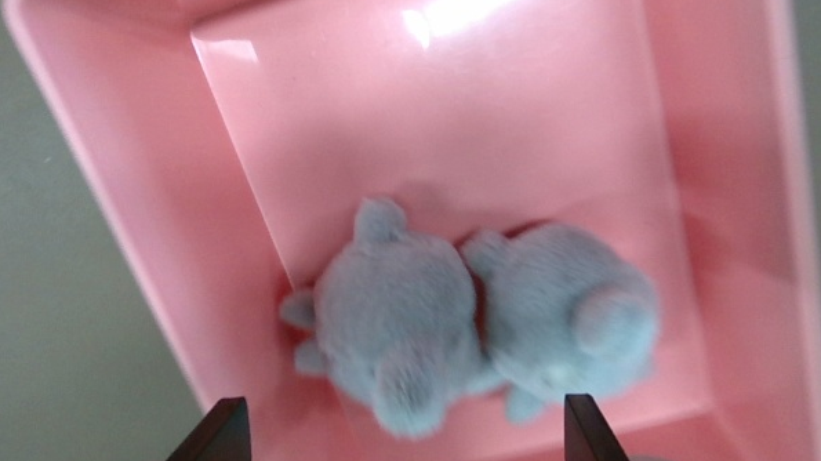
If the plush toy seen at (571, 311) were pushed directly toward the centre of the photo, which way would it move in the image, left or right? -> Left.
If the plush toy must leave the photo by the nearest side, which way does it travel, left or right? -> Right.
